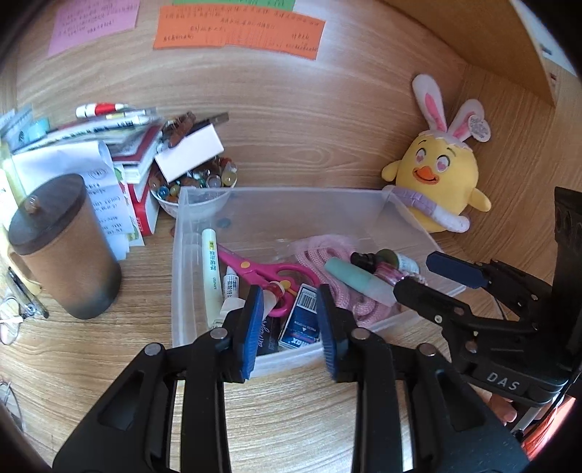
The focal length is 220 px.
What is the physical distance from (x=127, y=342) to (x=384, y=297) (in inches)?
9.14

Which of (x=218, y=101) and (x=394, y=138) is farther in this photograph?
(x=394, y=138)

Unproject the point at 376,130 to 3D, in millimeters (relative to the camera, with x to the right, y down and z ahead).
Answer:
(146, -182, 338)

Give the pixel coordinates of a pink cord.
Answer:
[327,254]

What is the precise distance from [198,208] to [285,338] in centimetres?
15.1

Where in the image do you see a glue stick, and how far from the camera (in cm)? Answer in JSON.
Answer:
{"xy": [211, 265], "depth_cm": 19.6}

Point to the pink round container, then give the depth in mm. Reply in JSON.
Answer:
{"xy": [387, 273], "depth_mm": 186}

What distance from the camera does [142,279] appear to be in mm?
195

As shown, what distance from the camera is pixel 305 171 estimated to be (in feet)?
1.17

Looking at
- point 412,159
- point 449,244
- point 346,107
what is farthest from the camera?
point 449,244

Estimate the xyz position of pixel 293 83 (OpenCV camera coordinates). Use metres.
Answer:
(0.003, -0.204, 0.250)

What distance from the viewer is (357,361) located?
2.71 inches

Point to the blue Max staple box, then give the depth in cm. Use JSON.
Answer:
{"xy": [303, 316], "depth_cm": 16.0}

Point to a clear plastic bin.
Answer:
[277,204]

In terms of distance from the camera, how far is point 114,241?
7.84 inches

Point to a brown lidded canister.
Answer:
[61, 247]

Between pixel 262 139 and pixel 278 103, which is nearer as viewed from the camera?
pixel 278 103

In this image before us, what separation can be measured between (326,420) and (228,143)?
0.34 meters

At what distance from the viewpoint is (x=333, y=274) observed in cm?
19.4

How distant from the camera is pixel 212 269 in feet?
0.64

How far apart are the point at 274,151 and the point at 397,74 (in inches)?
9.70

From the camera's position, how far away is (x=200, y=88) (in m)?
0.22

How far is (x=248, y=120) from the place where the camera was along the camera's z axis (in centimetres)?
27.1
